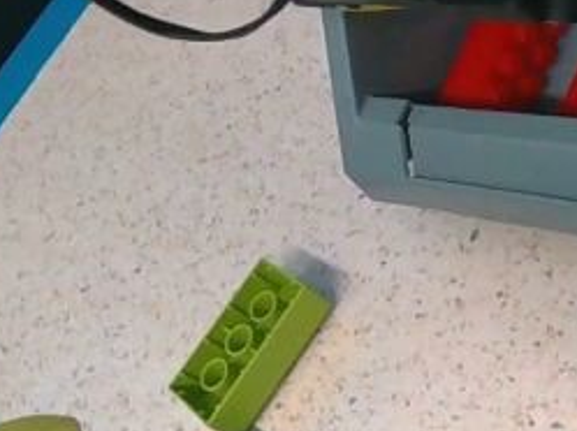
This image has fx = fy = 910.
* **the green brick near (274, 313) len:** 6.3 centimeters
